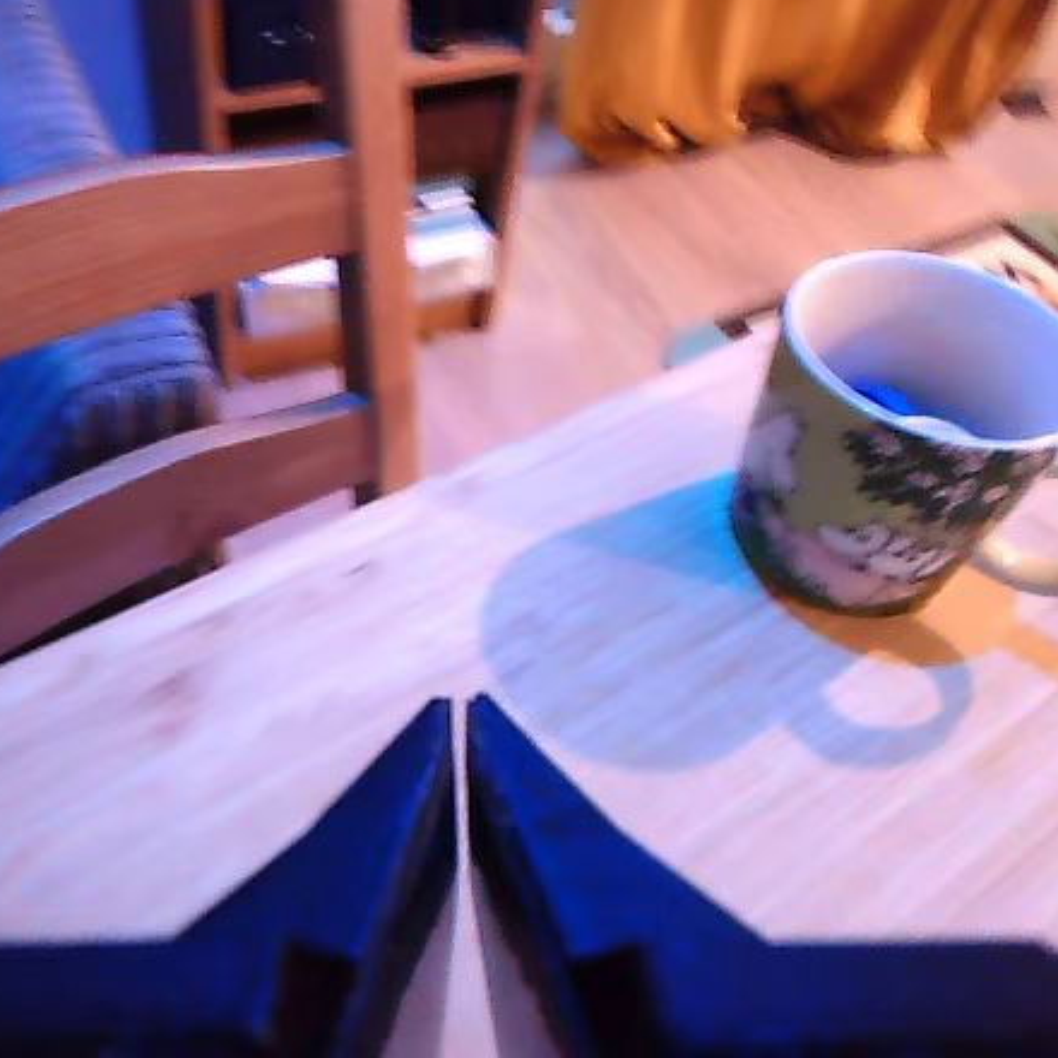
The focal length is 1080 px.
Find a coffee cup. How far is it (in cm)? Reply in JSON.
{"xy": [912, 446], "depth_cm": 27.4}
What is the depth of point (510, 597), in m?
0.328
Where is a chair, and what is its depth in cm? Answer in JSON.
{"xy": [49, 337], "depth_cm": 43.5}
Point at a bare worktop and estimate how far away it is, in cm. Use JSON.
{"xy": [241, 724], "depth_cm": 29.1}
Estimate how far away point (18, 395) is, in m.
0.585
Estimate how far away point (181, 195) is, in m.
0.436
